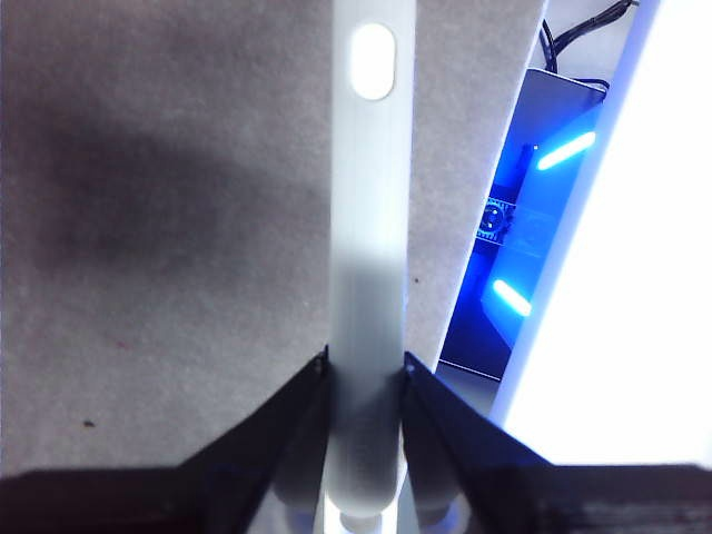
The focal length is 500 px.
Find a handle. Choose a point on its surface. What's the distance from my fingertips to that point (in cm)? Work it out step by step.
Where the fingertips would meet: at (364, 369), depth ~ 13.3 cm
Handle: at (367, 223), depth ~ 10.8 cm
Forward = object depth - fingertip depth = 10.8 - 13.3 = -2.5 cm
Right of the fingertips ~ 0.1 cm
Down from the fingertips ~ -3.6 cm
Distance = sqrt(forward**2 + right**2 + down**2) = sqrt((-2.5)**2 + 0.1**2 + (-3.6)**2) = 4.4 cm
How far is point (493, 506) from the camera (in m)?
0.066
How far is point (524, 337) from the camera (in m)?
0.259
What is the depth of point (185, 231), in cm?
23.5
